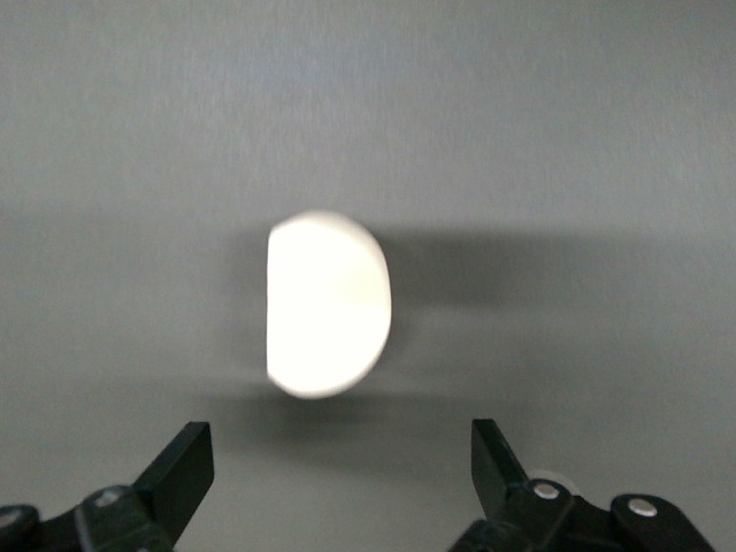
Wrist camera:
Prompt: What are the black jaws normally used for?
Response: Gripping and picking up objects.

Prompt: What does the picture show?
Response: A bright white object with one flat side and one rounded side lies on a plain grey surface, with black gripper fingers at the bottom corners.

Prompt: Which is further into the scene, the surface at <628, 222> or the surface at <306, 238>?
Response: the surface at <628, 222>

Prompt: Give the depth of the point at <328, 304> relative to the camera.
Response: 0.154 meters

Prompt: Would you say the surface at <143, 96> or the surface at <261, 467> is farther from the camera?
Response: the surface at <261, 467>

